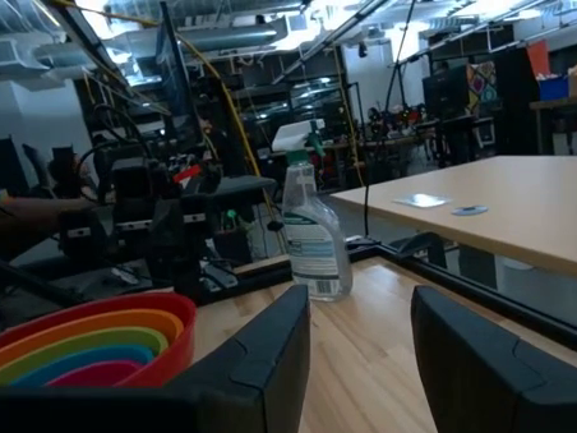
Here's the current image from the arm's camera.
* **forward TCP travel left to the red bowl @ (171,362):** 7.8 inches
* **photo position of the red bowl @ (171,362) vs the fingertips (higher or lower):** lower
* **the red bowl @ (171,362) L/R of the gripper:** left
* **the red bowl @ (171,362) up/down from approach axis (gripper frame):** 6.9 inches down
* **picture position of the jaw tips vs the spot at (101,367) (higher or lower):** higher
